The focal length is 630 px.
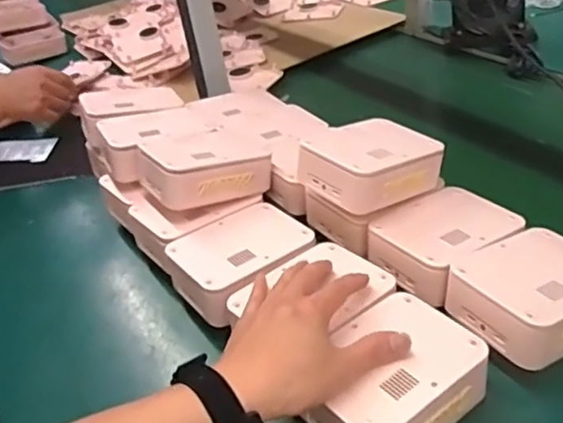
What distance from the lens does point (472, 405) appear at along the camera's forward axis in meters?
0.485

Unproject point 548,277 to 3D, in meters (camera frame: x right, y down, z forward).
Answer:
(0.216, 0.052, 0.514)

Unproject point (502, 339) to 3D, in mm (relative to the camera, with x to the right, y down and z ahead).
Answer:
(170, 96, 494)

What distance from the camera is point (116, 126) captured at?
29.90 inches

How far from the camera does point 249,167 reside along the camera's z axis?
679 mm

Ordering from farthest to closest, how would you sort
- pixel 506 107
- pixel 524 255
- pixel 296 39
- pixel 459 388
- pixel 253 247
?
pixel 296 39 → pixel 506 107 → pixel 253 247 → pixel 524 255 → pixel 459 388

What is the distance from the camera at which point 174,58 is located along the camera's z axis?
3.701ft

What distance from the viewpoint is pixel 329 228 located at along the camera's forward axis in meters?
0.662

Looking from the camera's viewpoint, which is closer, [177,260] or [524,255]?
[524,255]

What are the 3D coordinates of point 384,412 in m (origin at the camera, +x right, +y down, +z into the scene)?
(0.071, 0.135, 0.448)

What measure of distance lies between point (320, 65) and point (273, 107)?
10.80 inches

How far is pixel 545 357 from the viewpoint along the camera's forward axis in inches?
19.02

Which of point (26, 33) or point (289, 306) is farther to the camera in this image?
point (26, 33)

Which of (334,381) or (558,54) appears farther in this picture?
(558,54)

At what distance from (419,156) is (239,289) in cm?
21.7

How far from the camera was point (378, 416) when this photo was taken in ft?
1.463

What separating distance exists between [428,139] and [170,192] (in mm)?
269

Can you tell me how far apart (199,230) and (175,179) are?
2.29 inches

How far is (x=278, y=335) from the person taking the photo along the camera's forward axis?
0.456 m

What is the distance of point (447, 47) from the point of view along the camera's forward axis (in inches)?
42.03

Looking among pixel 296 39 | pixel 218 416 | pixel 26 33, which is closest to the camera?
pixel 218 416

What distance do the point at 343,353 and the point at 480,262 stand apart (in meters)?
0.157

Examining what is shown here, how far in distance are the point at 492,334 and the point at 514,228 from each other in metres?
0.123
